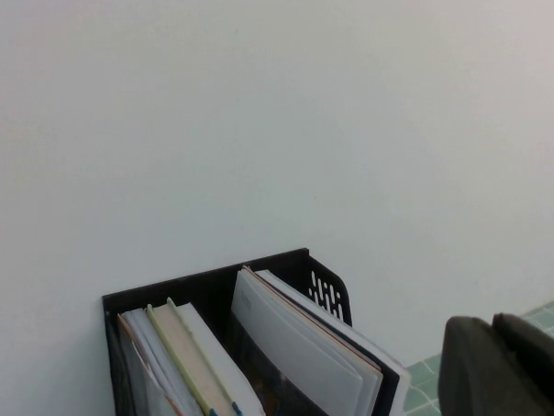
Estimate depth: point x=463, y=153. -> ~736 millimetres.
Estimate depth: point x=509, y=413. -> ~78 millimetres.
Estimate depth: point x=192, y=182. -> ~549 millimetres.
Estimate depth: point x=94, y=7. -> ~456 millimetres.
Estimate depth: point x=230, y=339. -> ~589 millimetres.
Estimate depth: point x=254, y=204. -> ~595 millimetres.
